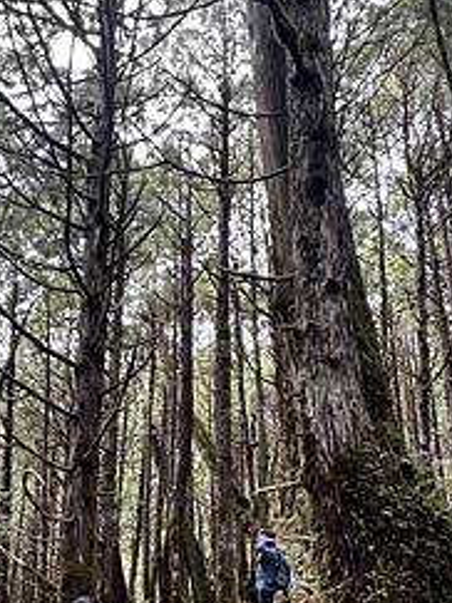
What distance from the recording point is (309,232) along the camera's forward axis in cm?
404

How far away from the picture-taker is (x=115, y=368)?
13300 mm

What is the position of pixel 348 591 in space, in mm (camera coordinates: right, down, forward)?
(616, 1466, 3485)

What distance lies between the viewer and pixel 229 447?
12.6m

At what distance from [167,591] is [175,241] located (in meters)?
7.36

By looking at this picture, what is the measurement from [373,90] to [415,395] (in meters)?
9.06

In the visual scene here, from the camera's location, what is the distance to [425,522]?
12.0 ft

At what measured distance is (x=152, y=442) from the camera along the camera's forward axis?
62.3 ft

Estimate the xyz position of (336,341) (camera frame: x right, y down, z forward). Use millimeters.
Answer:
(561, 238, 3868)

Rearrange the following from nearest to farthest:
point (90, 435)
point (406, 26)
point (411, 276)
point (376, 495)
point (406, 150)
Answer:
point (376, 495) → point (90, 435) → point (406, 26) → point (406, 150) → point (411, 276)

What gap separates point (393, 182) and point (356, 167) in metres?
1.84

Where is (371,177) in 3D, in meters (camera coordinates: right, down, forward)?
(2.71, -2.24, 15.07)

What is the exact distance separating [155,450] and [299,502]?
15.9 meters

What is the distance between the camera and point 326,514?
368 cm

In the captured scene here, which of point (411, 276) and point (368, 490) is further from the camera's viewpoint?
point (411, 276)

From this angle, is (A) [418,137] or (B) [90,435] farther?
(A) [418,137]

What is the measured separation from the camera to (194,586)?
1312 cm

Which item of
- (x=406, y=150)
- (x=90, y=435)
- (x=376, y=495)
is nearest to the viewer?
(x=376, y=495)

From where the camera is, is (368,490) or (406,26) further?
(406,26)

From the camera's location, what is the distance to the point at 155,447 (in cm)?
1963

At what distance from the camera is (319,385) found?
386 cm

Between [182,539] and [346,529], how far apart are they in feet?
35.0

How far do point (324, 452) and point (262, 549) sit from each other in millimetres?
5975
